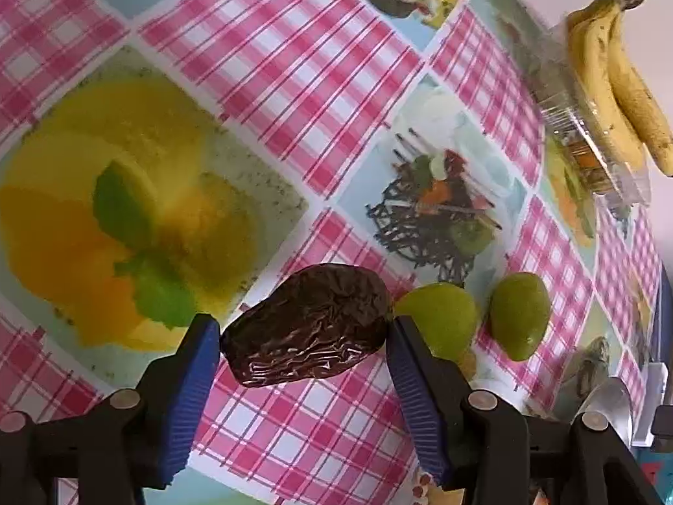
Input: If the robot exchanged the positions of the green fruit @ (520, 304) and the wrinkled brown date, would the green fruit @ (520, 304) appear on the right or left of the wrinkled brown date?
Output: left
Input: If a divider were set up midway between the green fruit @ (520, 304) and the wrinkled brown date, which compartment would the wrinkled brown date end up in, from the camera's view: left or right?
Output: left
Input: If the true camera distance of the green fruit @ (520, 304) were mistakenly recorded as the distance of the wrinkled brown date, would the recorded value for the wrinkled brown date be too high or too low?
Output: too high
